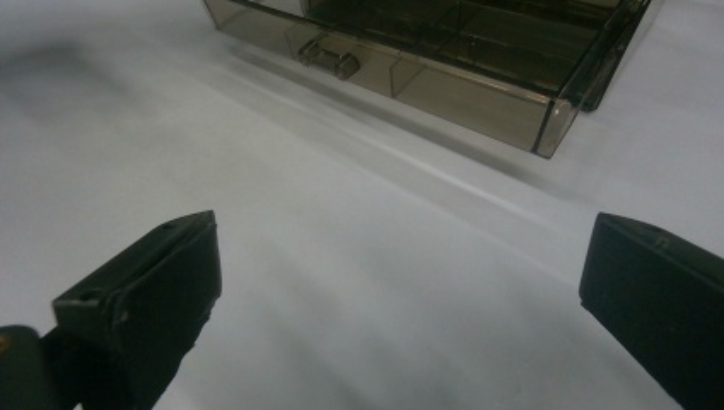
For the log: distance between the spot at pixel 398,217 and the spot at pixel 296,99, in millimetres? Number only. 114
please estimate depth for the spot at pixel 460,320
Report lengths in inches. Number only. 5.5
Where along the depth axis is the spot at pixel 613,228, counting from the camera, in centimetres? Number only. 7.4
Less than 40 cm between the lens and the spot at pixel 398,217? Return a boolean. true
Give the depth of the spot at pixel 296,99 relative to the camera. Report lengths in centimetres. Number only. 23.6
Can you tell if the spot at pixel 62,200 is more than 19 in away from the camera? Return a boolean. false
